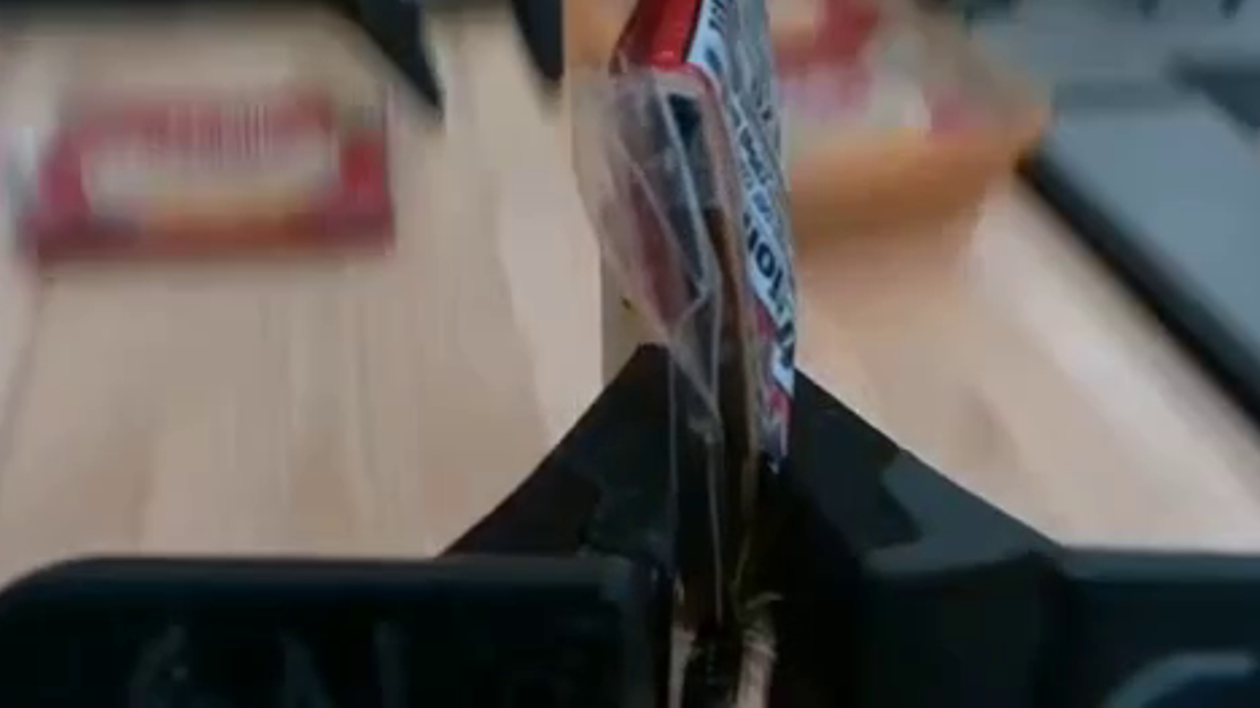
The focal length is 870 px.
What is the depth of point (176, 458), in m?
0.297
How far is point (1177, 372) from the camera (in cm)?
39.1
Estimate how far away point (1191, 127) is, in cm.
225.1
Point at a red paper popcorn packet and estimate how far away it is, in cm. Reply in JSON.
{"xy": [170, 173], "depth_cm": 39.0}
